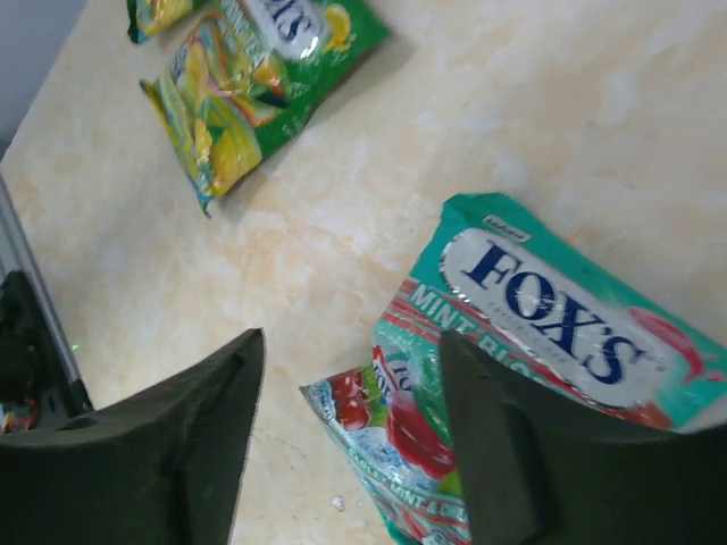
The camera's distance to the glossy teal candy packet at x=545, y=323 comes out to 180 mm.
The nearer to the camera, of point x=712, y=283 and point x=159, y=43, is point x=712, y=283.
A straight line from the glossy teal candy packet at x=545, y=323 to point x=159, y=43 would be 380 mm long.
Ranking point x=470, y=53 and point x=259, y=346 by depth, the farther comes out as point x=470, y=53.
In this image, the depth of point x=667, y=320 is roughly 171 mm.
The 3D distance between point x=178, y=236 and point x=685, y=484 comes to 347 mm.
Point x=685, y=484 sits 45 mm from the camera.
